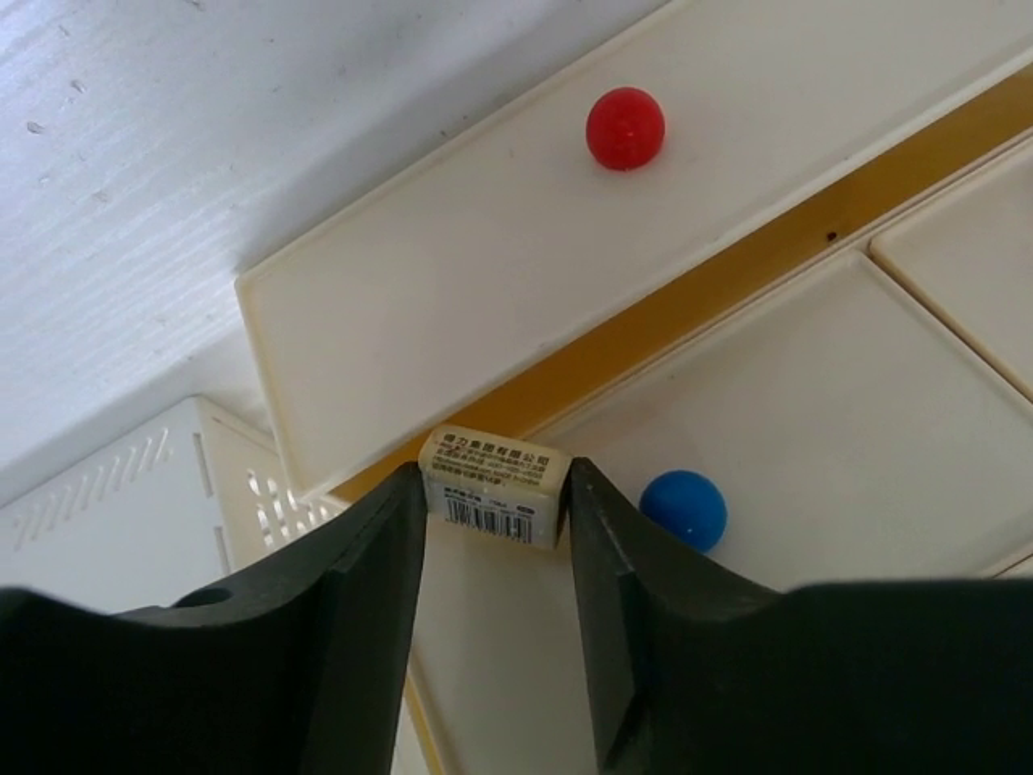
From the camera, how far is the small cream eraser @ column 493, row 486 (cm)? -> 13.2 cm from the camera.
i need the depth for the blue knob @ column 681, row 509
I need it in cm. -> The camera is 13.9 cm from the blue knob @ column 681, row 509.
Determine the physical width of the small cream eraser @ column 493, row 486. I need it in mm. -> It's about 22 mm across.
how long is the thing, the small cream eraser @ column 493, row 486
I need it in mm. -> around 31 mm
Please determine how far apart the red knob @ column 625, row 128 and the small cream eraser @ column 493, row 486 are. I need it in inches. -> Roughly 3.5 in.
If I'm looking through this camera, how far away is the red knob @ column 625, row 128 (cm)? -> 14.9 cm from the camera.
